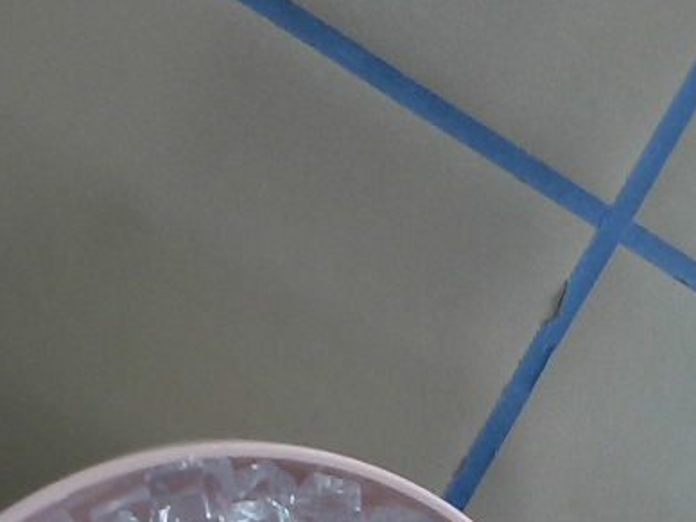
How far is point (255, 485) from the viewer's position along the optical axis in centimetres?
25.5

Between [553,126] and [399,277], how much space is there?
0.083 m

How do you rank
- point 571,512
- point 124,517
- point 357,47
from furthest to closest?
1. point 571,512
2. point 357,47
3. point 124,517

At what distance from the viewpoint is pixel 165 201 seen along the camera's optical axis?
0.295 m

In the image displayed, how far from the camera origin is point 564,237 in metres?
0.328

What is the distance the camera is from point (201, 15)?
0.297 m

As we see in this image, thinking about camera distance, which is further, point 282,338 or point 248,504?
point 282,338

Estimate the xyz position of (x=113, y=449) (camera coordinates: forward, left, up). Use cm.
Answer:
(29.2, 8.5, -6.8)

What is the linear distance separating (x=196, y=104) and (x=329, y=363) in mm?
106

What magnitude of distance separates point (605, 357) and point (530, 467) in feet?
0.170

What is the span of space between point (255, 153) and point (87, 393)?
106mm

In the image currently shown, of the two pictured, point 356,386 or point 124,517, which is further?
point 356,386

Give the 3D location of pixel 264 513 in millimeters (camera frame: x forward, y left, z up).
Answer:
(248, 25, -77)

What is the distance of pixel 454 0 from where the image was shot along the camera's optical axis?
318mm

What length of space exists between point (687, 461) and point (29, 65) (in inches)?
11.57

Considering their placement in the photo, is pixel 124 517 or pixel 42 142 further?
pixel 42 142

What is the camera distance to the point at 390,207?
313mm

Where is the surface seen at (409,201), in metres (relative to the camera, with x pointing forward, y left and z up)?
(0.315, -0.023, 0.022)

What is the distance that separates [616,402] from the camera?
13.18 inches

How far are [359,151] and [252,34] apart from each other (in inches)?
2.26

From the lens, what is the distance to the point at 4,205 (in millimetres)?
283

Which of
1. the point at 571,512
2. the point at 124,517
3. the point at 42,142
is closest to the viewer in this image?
the point at 124,517

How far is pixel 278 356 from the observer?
1.000 ft
